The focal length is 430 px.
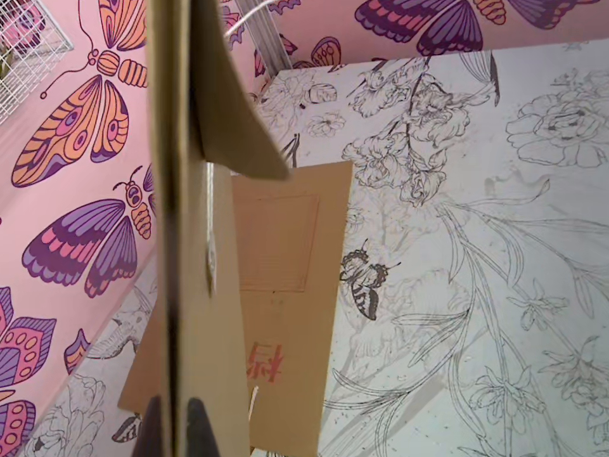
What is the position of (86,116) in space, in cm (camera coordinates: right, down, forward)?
(-29.5, -14.2, 52.1)

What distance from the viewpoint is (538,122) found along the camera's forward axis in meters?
0.550

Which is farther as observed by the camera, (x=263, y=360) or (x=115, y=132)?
(x=115, y=132)

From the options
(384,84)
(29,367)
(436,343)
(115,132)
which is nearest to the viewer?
(436,343)

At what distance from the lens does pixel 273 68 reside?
2.709 ft

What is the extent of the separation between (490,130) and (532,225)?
13.2 centimetres

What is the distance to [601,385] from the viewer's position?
1.287 feet

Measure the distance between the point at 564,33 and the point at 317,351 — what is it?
1.650 ft

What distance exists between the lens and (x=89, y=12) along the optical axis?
503 mm

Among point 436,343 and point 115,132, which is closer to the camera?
point 436,343

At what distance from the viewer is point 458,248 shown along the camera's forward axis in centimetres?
49.0

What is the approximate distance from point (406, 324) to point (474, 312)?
0.056m

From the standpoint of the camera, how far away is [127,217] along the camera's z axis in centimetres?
60.2

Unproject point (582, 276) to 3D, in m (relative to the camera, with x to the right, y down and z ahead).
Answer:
(0.216, 0.032, 0.442)

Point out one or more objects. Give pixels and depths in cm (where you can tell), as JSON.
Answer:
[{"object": "table", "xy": [578, 435], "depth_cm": 37.8}, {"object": "raised file bag", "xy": [180, 216]}]

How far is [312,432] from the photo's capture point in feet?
1.368

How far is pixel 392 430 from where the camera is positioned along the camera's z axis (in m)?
0.405

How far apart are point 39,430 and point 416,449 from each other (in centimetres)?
42.6
